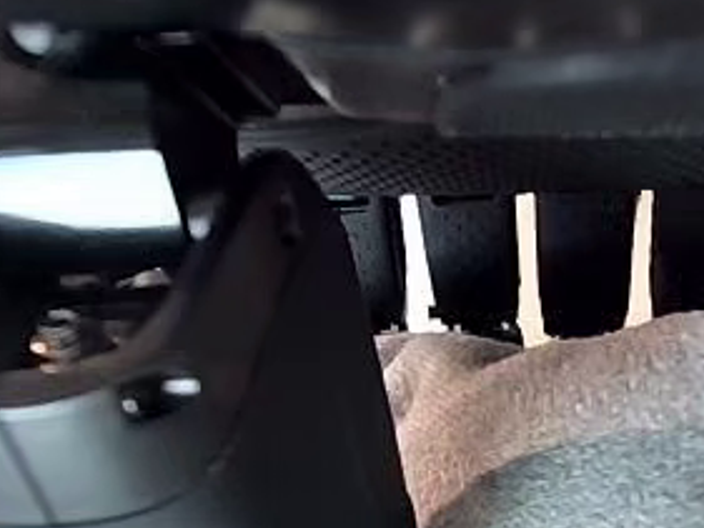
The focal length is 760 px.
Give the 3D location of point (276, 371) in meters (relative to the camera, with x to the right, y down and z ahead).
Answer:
(-0.006, 0.008, 0.059)

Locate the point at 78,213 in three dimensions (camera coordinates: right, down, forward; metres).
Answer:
(-0.020, -0.003, 0.064)

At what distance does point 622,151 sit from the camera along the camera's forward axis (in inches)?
3.33

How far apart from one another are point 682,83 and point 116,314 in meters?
0.045

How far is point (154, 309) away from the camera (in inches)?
2.39

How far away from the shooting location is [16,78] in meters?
0.064

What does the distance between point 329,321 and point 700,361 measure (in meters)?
0.046

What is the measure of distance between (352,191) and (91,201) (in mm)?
44

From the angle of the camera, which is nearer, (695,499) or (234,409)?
(234,409)

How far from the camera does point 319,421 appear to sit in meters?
0.063

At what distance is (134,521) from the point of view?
0.180 feet

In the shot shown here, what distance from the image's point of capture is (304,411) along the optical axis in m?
0.062

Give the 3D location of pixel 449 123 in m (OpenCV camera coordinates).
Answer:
(0.008, -0.011, 0.060)

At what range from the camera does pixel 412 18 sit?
0.053m

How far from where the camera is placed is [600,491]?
3.08 inches

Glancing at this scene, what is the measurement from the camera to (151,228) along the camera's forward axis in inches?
2.48

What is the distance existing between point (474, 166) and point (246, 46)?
3.6 centimetres

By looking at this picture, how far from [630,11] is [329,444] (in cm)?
4.0
